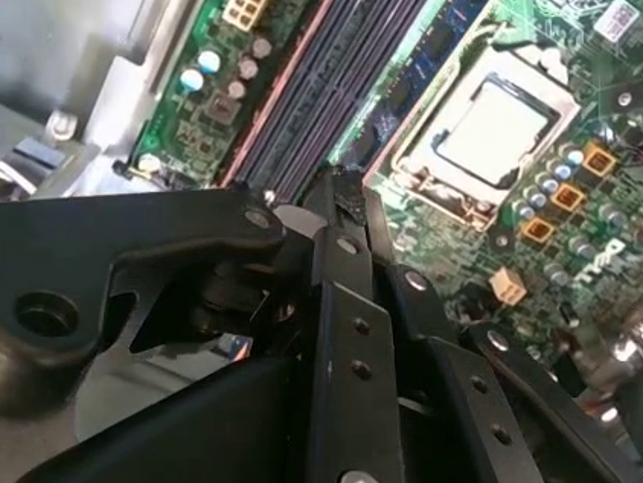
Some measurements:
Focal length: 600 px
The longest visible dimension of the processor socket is 75 mm.
